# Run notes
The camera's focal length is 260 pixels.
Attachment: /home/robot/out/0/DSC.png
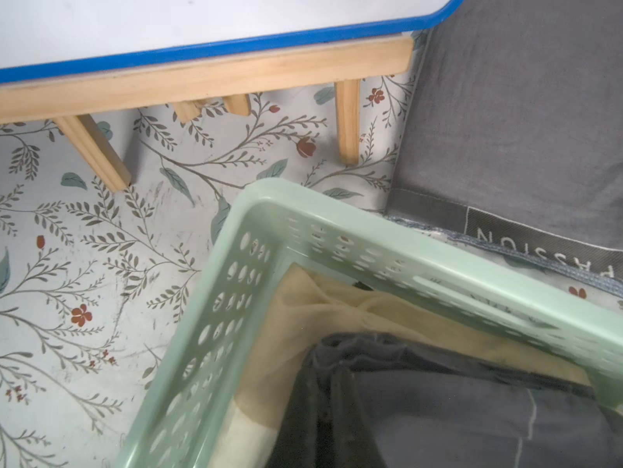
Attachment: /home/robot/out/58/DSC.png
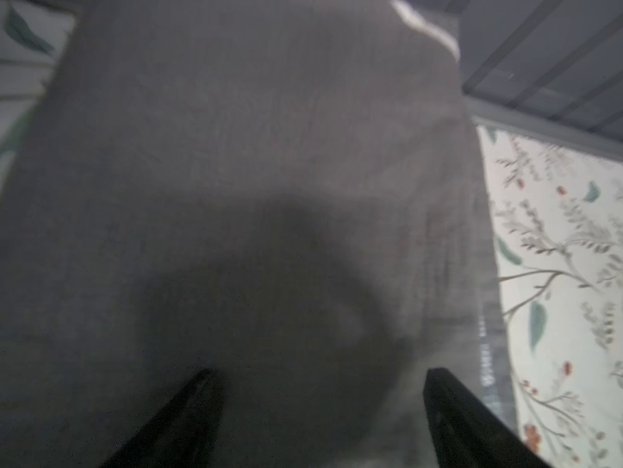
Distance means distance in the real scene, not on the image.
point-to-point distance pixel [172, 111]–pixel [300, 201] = 5.9 cm
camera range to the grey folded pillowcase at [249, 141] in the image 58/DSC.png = 10.9 cm
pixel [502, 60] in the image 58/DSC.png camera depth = 19.9 cm
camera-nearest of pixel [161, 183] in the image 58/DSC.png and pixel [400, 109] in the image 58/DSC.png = pixel [161, 183] in the image 58/DSC.png
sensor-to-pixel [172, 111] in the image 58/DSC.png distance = 10.3 cm
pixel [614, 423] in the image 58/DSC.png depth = 15.7 cm
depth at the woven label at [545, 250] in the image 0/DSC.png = 17.0 cm
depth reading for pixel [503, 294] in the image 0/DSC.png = 10.2 cm
